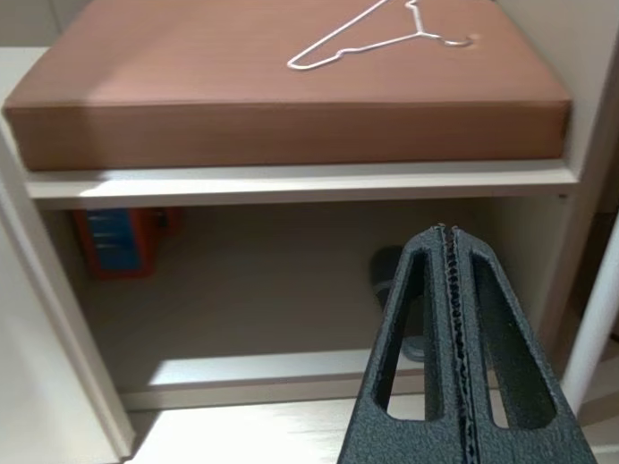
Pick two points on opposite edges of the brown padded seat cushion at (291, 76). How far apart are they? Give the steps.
Actual span ~ 67.4 cm
Opposite edges: (20, 83), (553, 70)
Span in the image = sqrt((553 - 20)**2 + (83 - 70)**2) = 533 px
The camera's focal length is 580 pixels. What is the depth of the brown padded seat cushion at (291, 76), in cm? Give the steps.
Depth = focal length * actual span / span in the image = 580 * 67.4 / 533 = 73.3 cm
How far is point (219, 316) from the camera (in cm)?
103.3
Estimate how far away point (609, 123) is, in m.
0.690
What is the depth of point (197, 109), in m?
0.686
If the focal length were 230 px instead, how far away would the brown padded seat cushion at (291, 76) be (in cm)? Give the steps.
Depth = focal length * actual span / span in the image = 230 * 67.4 / 533 = 29.1 cm
